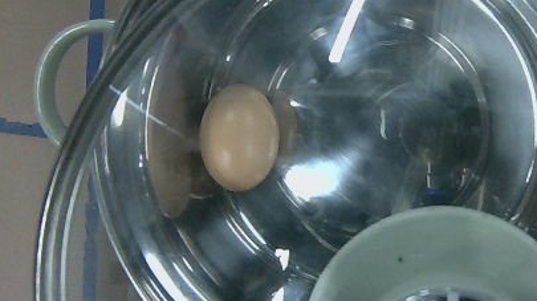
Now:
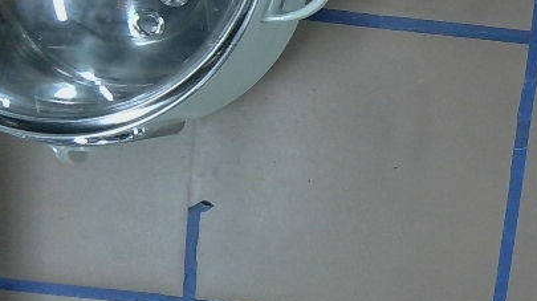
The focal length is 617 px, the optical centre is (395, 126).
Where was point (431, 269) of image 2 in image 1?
out of view
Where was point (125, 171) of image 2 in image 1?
out of view
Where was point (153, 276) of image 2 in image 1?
out of view
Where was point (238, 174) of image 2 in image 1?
out of view
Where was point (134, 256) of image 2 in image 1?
out of view
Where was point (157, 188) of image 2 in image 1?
out of view
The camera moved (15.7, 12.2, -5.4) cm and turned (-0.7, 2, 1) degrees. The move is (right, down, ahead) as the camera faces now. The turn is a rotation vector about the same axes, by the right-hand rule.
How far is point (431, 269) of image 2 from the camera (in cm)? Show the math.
Match in image 1: out of view, so can't triangulate
Depth by eye ≈ 48.2 cm
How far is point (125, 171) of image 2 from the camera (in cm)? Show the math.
Match in image 1: out of view, so can't triangulate
Depth by eye ≈ 47.9 cm
